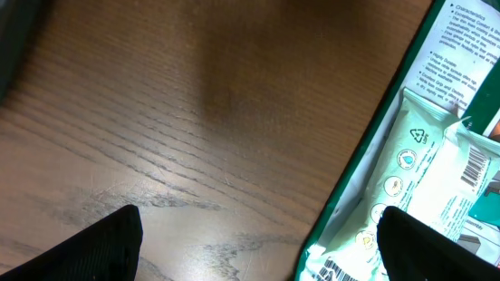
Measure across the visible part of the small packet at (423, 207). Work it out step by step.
True span ≈ 7.1 cm
Opposite edges: (370, 178), (461, 228)
Apparent span = sqrt((461 - 370)^2 + (228 - 178)^2) = 104 px
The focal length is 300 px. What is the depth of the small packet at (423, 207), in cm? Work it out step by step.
Depth = focal length * true span / apparent span = 300 * 7.1 / 104 = 20.5 cm
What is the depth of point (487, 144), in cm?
20.2
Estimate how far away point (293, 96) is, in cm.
20.3
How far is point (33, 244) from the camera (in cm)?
19.6
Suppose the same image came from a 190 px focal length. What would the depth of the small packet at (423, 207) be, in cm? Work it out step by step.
Depth = focal length * true span / apparent span = 190 * 7.1 / 104 = 13.0 cm
